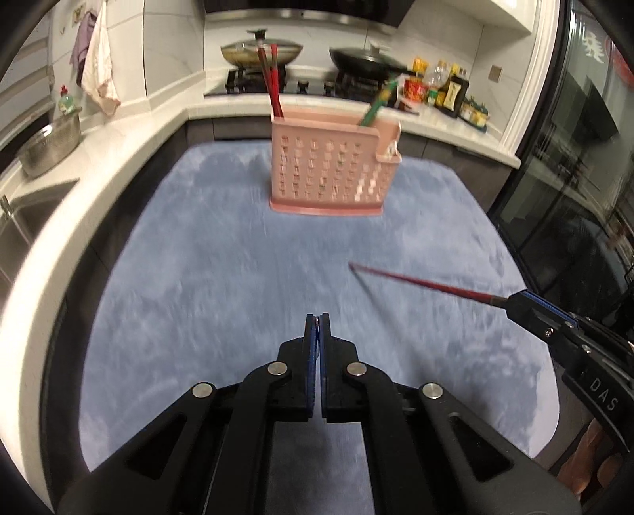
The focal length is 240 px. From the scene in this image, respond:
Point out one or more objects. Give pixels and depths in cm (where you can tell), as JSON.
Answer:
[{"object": "pink slotted utensil holder", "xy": [329, 170], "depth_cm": 32.2}, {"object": "steel bowl", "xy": [48, 147]}, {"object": "dark glass door", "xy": [575, 178]}, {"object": "green-handled utensil", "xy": [377, 105], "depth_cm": 29.2}, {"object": "blue mat", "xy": [198, 277], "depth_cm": 27.9}, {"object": "single red chopstick", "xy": [420, 283]}]

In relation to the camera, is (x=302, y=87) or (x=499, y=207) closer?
(x=302, y=87)

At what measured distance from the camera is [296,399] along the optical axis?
71 mm

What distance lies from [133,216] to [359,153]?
0.459m

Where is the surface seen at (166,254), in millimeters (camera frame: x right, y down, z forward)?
(-210, -3, 293)

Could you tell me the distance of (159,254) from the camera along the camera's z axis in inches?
11.44

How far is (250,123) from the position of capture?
25.28 inches

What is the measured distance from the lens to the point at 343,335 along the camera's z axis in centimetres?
25.9

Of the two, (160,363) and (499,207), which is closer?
(160,363)

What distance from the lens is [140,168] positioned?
0.393m

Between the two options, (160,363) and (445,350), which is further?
(445,350)

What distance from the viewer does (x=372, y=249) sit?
34.5 centimetres

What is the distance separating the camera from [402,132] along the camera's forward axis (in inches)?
27.80

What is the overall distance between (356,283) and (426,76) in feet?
4.280

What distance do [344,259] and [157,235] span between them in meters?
0.280

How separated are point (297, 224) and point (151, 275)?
22.2 centimetres

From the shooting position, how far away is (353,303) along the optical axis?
28.6cm

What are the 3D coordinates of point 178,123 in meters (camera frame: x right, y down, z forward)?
(-0.388, -0.372, 0.523)
